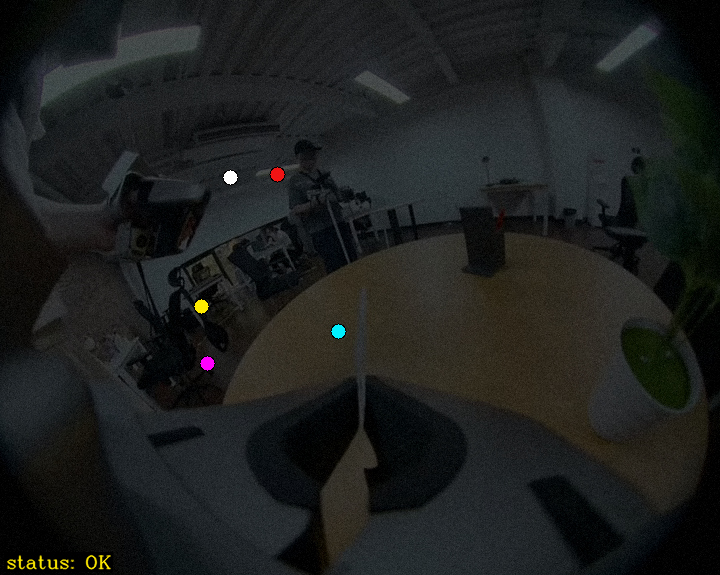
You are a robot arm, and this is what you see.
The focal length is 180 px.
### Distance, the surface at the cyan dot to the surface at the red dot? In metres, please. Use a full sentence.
The surface at the red dot lies at a distance from the surface at the cyan dot of about 5.55 meters.

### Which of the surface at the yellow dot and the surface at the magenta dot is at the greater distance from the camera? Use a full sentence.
Given the surface at the yellow dot and the surface at the magenta dot, the farther one from the lens is the surface at the yellow dot.

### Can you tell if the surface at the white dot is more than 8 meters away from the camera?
no

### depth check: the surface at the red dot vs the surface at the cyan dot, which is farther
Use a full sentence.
Of the surface at the red dot and the surface at the cyan dot, the one sitting further away is the surface at the red dot.

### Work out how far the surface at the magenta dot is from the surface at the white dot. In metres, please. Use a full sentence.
The segment joining the surface at the magenta dot and the surface at the white dot has a length of 4.46 meters.

